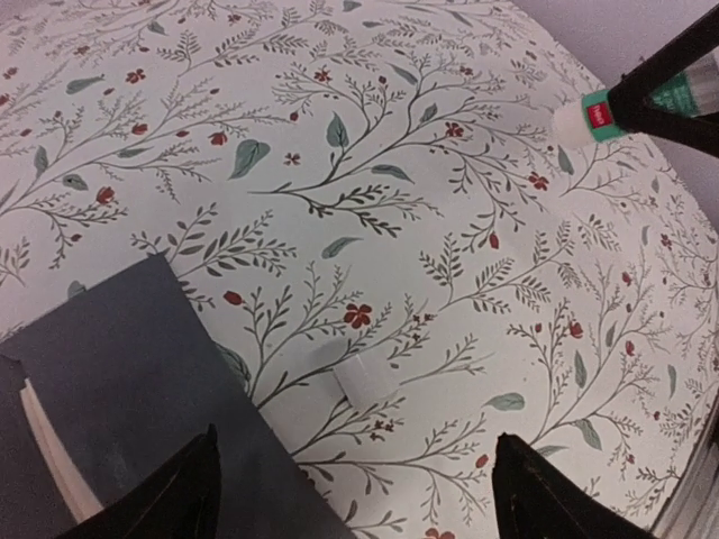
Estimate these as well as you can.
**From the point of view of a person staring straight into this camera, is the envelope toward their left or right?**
right

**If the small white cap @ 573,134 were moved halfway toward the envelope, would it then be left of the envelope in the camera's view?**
no

